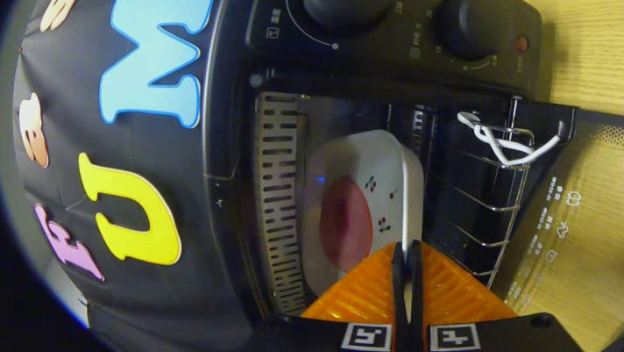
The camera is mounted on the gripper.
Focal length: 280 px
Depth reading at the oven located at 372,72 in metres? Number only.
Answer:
0.104
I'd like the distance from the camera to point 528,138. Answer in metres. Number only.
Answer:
0.110
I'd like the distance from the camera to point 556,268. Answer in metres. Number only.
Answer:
0.116
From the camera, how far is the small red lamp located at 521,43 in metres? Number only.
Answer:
0.101
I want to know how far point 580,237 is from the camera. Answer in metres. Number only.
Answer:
0.100
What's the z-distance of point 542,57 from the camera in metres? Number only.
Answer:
0.115
